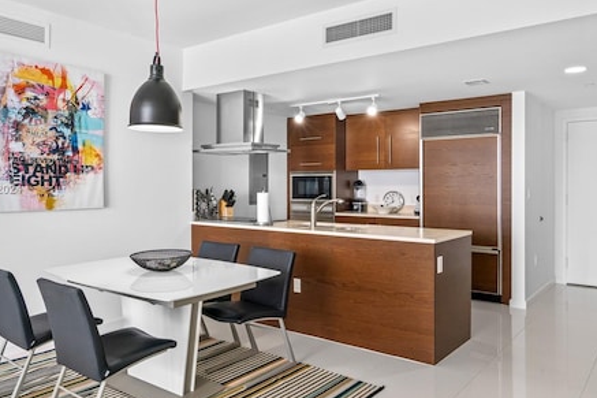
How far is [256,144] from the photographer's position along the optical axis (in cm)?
485

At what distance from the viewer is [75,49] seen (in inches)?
159

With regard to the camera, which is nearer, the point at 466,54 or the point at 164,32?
the point at 466,54

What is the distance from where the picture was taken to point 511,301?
528cm

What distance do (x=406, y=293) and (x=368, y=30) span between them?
1.98 meters

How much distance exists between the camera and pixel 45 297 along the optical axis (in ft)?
7.78

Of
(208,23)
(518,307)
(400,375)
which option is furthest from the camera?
(518,307)

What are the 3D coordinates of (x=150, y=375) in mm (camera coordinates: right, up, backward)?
(-955, -1137, -3127)

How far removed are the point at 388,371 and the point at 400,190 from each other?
12.1 feet

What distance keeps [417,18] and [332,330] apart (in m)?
2.50

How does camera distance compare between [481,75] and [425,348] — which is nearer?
[425,348]

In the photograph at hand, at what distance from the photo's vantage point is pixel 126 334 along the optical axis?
2.78m

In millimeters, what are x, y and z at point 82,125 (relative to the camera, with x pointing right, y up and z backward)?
(-1831, 626, -4045)

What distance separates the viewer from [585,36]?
3.21 meters

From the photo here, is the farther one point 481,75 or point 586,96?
point 586,96

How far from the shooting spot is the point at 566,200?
253 inches

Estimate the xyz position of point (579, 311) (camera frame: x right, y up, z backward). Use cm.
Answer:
(288, -115, -509)

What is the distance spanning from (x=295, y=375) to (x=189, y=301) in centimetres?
120

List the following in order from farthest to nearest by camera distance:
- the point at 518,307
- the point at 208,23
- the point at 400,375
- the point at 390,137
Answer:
the point at 390,137 → the point at 518,307 → the point at 208,23 → the point at 400,375

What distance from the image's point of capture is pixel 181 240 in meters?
5.01

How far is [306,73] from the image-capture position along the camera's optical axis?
418cm

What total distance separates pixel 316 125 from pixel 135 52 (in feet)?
9.86

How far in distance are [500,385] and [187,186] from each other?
3337 mm
